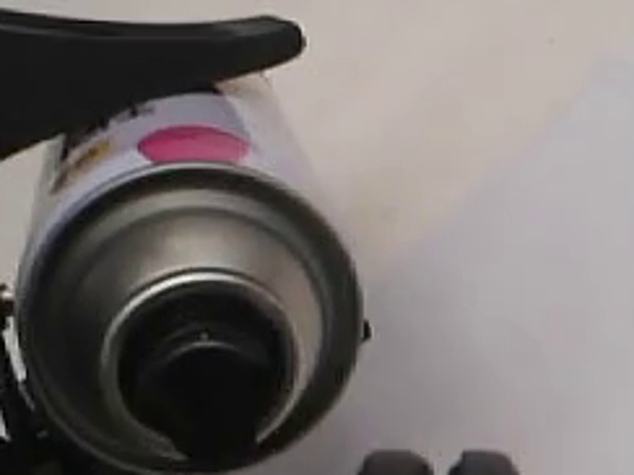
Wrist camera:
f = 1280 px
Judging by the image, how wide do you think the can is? about 0.061 meters
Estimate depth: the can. about 0.226 meters
